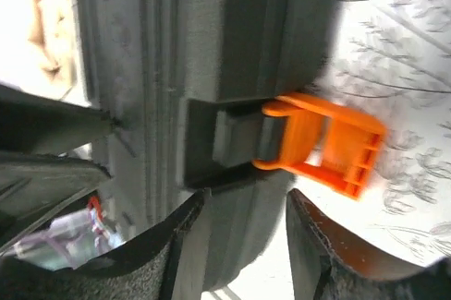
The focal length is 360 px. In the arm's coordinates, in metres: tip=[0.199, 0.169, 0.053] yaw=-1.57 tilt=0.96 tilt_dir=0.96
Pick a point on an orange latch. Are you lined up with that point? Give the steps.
Orange latch: pixel (354, 138)
Where the gripper would land if it went straight down: (301, 172)
Gap right in the image ≈ 0.023 m
Gap up in the image ≈ 0.023 m
Image right, in the arm's axes = (cos(yaw), sin(yaw)) = (cos(-1.57), sin(-1.57)) = (0.001, -1.000)
Image up, in the arm's axes = (-sin(yaw), cos(yaw)) = (1.000, 0.001)
Move = gap right × image right + gap up × image up = 0.023 × (0.001, -1.000) + 0.023 × (1.000, 0.001) = (0.023, -0.023) m
Goal = tip + move = (0.199, 0.169) + (0.023, -0.023) = (0.222, 0.146) m
Distance to move = √(0.023² + (-0.023)²) = 0.033 m
Lined up (within 0.02 m)? 0.033 ≥ 0.02, so no
